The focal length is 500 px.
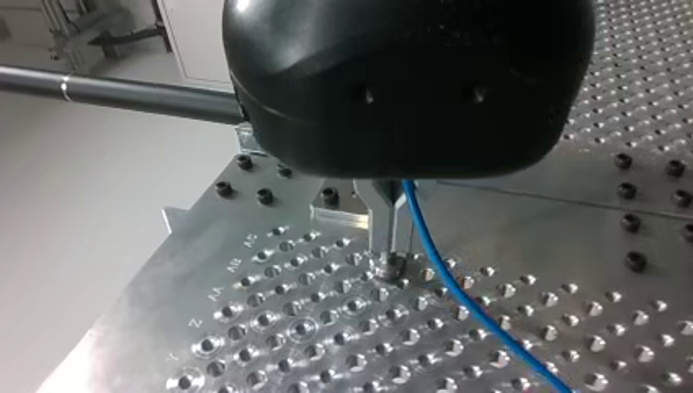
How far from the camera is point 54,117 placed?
1.817m

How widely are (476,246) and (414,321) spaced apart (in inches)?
2.46

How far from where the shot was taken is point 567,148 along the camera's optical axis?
33.8 centimetres

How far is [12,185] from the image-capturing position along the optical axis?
60.27 inches

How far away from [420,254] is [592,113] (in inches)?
7.65

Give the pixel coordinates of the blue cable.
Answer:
[456, 295]

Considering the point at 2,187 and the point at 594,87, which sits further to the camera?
the point at 2,187

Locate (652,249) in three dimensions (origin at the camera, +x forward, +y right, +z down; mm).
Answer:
(265, 161, 22)

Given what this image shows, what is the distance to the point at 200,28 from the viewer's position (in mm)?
1746

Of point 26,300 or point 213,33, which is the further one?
point 213,33

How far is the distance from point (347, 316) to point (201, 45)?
175.2 cm

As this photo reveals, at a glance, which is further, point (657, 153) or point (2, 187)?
point (2, 187)

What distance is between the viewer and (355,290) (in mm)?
256

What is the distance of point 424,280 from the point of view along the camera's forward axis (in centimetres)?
25.8

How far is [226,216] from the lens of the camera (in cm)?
30.5

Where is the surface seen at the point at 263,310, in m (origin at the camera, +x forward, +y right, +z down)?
(0.249, -0.044, 0.051)

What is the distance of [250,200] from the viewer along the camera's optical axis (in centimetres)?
31.5

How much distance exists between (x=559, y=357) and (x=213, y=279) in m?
0.175
